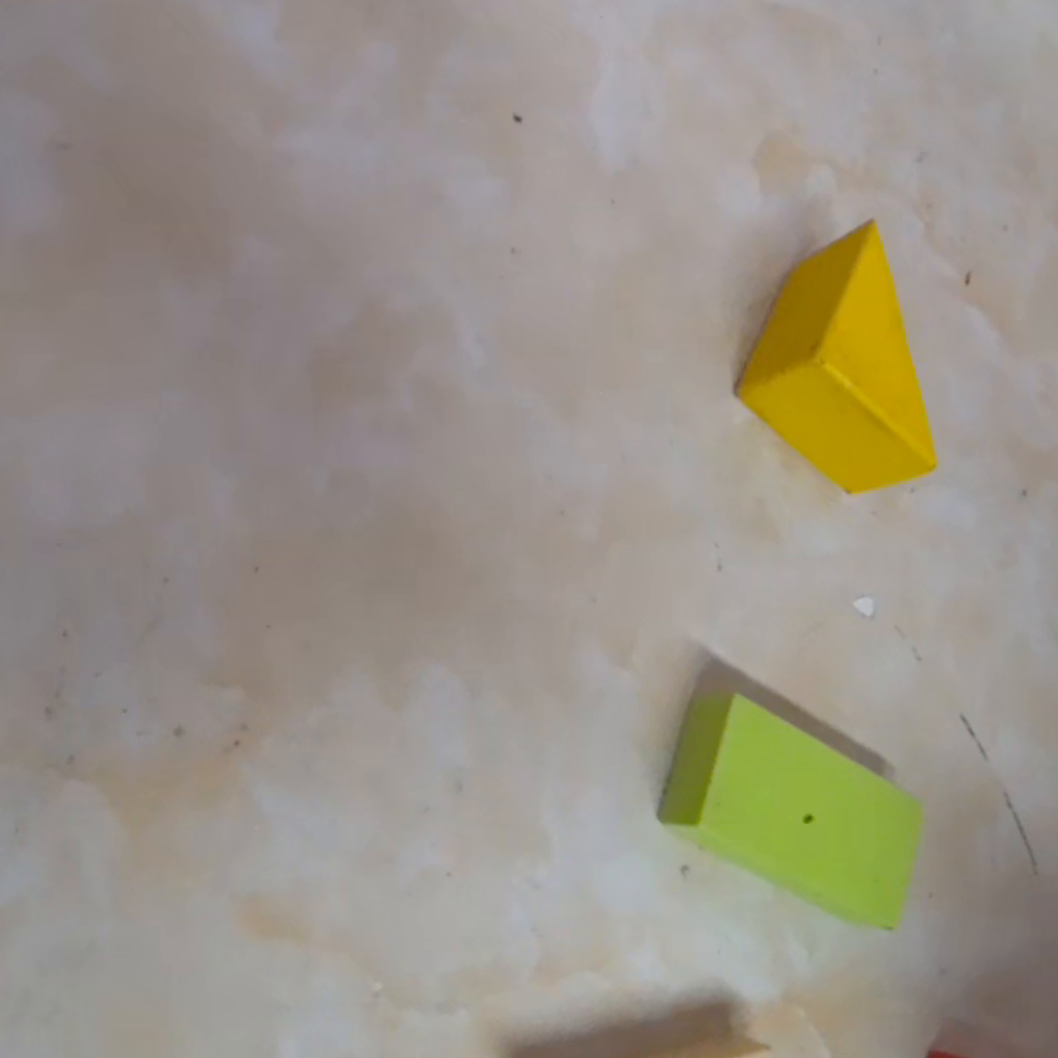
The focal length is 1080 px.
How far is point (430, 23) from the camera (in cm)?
24.3
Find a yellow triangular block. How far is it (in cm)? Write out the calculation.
Position in the image: (826, 382)
Endpoints: (797, 266), (854, 491)
Apparent span = sqrt((854 - 797)^2 + (491 - 266)^2) = 232 px
True span ≈ 5.4 cm
Distance = focal length * true span / apparent span = 1080 * 5.4 / 232 = 25.1 cm
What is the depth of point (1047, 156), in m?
0.331
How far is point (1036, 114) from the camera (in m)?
0.330
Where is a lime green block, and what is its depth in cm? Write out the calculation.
Position in the image: (784, 810)
Endpoints: (763, 878), (828, 748)
Apparent span = sqrt((828 - 763)^2 + (878 - 748)^2) = 145 px
True span ≈ 3.2 cm
Distance = focal length * true span / apparent span = 1080 * 3.2 / 145 = 23.8 cm
